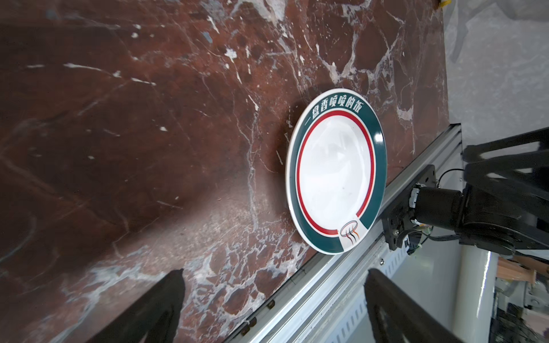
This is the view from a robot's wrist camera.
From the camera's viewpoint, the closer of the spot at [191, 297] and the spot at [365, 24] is the spot at [191, 297].
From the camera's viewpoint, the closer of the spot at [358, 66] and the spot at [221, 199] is the spot at [221, 199].
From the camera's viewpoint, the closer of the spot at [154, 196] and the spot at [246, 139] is the spot at [154, 196].
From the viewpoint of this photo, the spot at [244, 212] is 0.181 m away.
